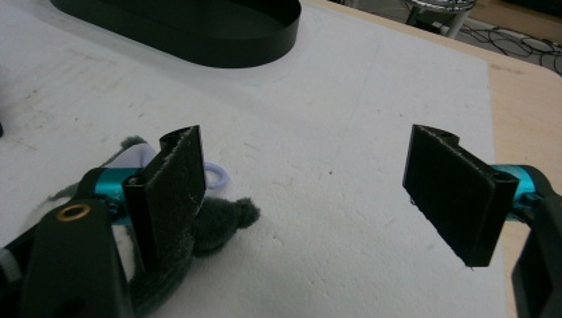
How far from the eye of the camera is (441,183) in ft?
0.288

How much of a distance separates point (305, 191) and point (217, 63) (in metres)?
0.151

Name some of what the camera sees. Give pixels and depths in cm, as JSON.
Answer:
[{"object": "tray", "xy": [219, 39], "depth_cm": 25.1}, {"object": "toy", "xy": [212, 220], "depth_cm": 14.1}]

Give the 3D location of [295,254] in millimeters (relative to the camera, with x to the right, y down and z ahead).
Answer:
(8, 54, 167)

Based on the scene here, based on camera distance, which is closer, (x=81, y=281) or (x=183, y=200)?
(x=81, y=281)

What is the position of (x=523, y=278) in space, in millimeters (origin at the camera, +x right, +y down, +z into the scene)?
(56, 28, 67)

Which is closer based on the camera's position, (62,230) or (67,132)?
(62,230)

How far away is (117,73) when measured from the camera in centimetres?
25.0

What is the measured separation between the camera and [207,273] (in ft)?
0.507

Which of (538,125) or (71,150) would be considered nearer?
(71,150)

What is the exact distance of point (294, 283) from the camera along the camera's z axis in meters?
0.156

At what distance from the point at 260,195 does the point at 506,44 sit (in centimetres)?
234.8

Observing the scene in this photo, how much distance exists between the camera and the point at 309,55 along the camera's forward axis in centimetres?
30.3

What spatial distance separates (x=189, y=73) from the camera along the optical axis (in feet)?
0.858

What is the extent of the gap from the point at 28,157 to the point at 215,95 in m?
0.133

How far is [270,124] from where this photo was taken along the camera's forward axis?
0.232 metres

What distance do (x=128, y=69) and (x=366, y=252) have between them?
243mm

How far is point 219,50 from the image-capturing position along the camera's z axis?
259mm
